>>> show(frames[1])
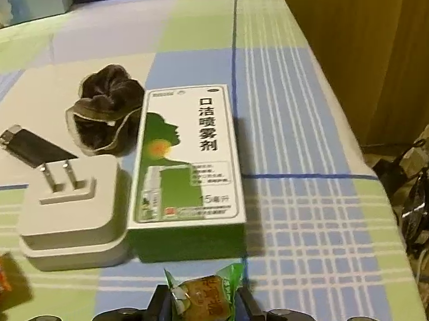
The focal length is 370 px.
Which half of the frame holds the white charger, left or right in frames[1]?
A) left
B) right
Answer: A
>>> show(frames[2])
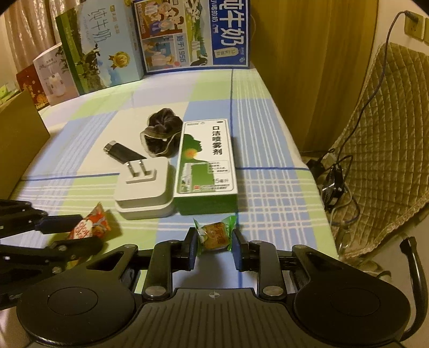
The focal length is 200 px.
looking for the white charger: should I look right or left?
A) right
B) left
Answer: B
